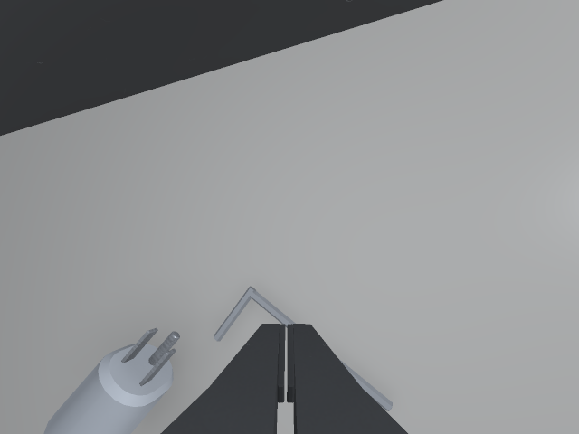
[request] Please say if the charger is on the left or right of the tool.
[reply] left
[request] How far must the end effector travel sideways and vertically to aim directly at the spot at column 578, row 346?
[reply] 12.7 cm to the right and 2.3 cm down
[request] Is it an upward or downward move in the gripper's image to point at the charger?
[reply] down
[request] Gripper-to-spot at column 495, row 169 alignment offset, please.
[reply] 10.7 cm to the right and 4.6 cm up
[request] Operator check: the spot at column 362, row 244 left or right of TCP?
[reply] right
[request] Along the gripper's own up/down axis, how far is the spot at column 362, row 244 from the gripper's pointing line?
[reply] 0.9 cm up
